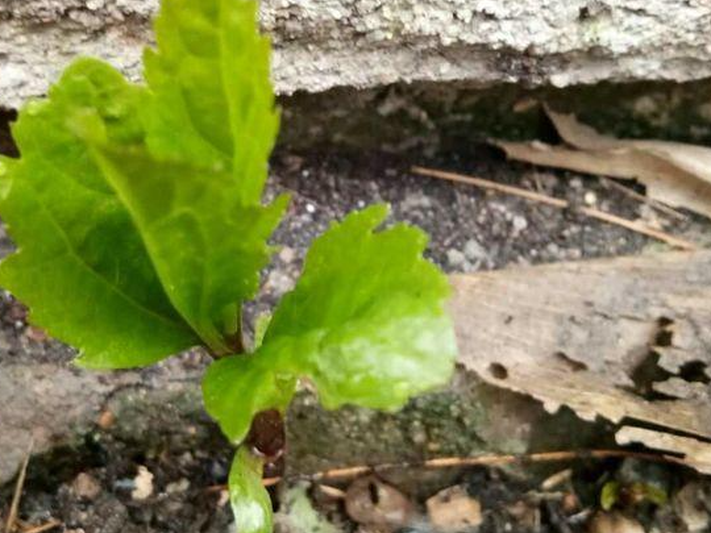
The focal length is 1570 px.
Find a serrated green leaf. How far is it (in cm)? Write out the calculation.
Location: (82, 229)
Endpoints: (53, 87), (111, 366)
Size in pixels = sqrt((111 - 53)^2 + (366 - 87)^2) = 285 px
Actual size: about 4.2 cm
Distance from the camera = focal length * actual size / size in pixels = 1570 * 4.2 / 285 = 23.1 cm
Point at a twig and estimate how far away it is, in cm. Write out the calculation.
Location: (558, 204)
Endpoints: (416, 165), (698, 246)
Size in pixels = sqrt((698 - 416)^2 + (246 - 165)^2) = 293 px
Actual size: about 6.0 cm
Distance from the camera = focal length * actual size / size in pixels = 1570 * 6.0 / 293 = 32.2 cm
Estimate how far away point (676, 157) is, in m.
0.324
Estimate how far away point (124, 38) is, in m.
0.290
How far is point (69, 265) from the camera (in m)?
0.237
